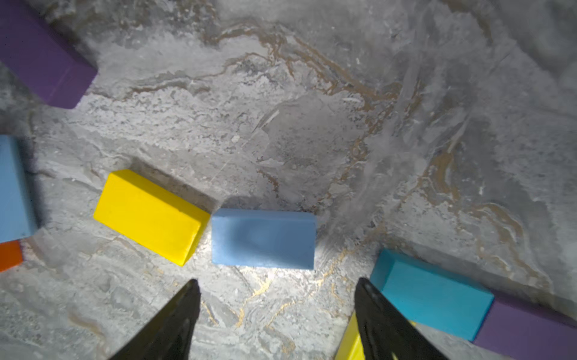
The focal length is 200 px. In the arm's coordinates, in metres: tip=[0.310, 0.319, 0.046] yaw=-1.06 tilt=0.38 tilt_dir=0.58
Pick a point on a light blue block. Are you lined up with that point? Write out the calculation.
Light blue block: pixel (257, 238)
Going straight down, the gripper lands at: (283, 269)
Error right in the image ≈ -0.015 m
Error up in the image ≈ 0.016 m
Image right, in the arm's axes = (cos(yaw), sin(yaw)) = (cos(-1.06), sin(-1.06)) = (0.489, -0.872)
Image up, in the arm's axes = (-sin(yaw), cos(yaw)) = (0.872, 0.489)
Move = error right × image right + error up × image up = -0.015 × (0.489, -0.872) + 0.016 × (0.872, 0.489) = (0.007, 0.021) m
New position = tip + move = (0.310, 0.319) + (0.007, 0.021) = (0.317, 0.340) m
Distance to move = √(0.007² + 0.021²) = 0.022 m
Lined up (within 0.02 m)? 0.022 ≥ 0.02, so no
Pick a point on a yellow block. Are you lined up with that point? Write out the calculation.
Yellow block: pixel (141, 210)
Going straight down, the gripper lands at: (283, 269)
Error right in the image ≈ -0.081 m
Error up in the image ≈ 0.030 m
Image right, in the arm's axes = (cos(yaw), sin(yaw)) = (cos(-1.06), sin(-1.06)) = (0.489, -0.872)
Image up, in the arm's axes = (-sin(yaw), cos(yaw)) = (0.872, 0.489)
Move = error right × image right + error up × image up = -0.081 × (0.489, -0.872) + 0.030 × (0.872, 0.489) = (-0.013, 0.085) m
New position = tip + move = (0.310, 0.319) + (-0.013, 0.085) = (0.297, 0.404) m
Distance to move = √((-0.013)² + 0.085²) = 0.086 m
Lined up (within 0.02 m)? 0.086 ≥ 0.02, so no
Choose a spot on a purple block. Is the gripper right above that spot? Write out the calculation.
Purple block: pixel (55, 71)
Going straight down, the gripper lands at: (283, 269)
Error right in the image ≈ -0.124 m
Error up in the image ≈ 0.100 m
Image right, in the arm's axes = (cos(yaw), sin(yaw)) = (cos(-1.06), sin(-1.06)) = (0.489, -0.872)
Image up, in the arm's axes = (-sin(yaw), cos(yaw)) = (0.872, 0.489)
Move = error right × image right + error up × image up = -0.124 × (0.489, -0.872) + 0.100 × (0.872, 0.489) = (0.027, 0.157) m
New position = tip + move = (0.310, 0.319) + (0.027, 0.157) = (0.337, 0.476) m
Distance to move = √(0.027² + 0.157²) = 0.159 m
Lined up (within 0.02 m)? 0.159 ≥ 0.02, so no
